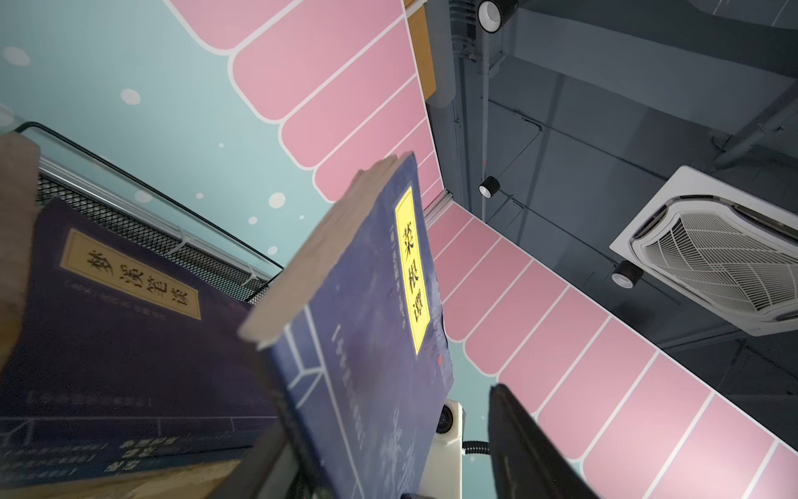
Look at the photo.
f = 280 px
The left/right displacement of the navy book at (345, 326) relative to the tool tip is 1.6cm left.
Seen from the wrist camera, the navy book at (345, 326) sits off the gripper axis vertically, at 3.1cm up.
